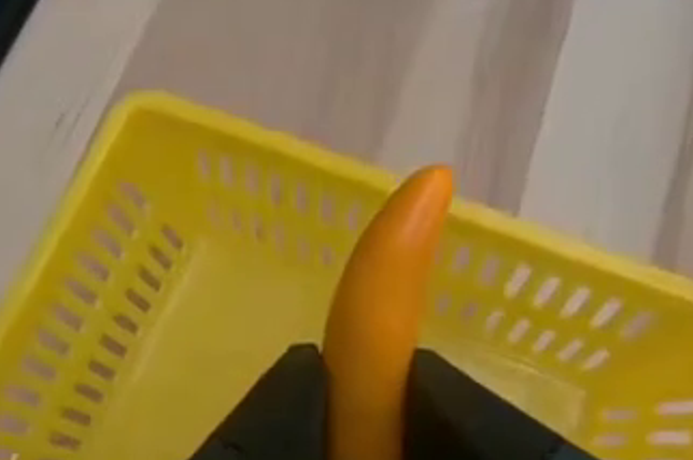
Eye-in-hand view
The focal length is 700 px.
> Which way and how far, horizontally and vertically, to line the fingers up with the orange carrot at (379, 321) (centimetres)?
0.0cm to the right, 1.5cm up
